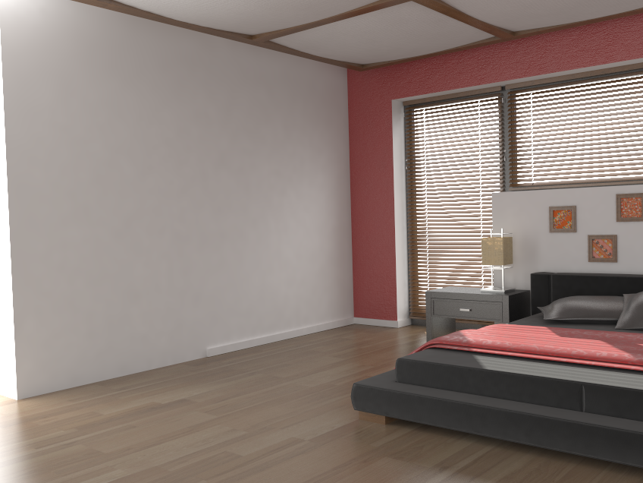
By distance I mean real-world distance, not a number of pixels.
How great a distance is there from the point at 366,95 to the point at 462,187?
1.28 metres

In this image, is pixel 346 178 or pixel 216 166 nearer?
pixel 216 166

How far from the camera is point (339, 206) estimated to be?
6.42 meters

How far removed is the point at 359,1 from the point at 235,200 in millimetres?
1879

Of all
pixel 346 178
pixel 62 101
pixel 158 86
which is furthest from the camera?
pixel 346 178

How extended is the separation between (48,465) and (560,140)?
4.45m

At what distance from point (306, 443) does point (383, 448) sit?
0.35 metres

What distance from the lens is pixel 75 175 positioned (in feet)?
14.0

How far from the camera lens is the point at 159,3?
4.03 meters

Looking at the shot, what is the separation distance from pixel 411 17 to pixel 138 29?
1.88 meters

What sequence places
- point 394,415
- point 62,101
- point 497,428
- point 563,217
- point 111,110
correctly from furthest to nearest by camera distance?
point 563,217, point 111,110, point 62,101, point 394,415, point 497,428

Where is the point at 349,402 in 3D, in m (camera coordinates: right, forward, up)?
(0.15, 3.75, -0.90)

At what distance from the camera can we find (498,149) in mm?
5773

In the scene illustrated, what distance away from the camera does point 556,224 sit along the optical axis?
521cm

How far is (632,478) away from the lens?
2.61 metres

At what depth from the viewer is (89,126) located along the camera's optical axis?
171 inches

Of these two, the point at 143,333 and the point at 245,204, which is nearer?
the point at 143,333

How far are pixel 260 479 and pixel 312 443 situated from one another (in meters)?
0.46

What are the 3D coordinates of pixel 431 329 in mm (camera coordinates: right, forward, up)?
(878, 5435, -710)

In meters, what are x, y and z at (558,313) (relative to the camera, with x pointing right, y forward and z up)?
(1.52, 4.39, -0.46)

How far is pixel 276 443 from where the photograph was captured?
3088 mm

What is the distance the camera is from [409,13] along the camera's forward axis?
448cm
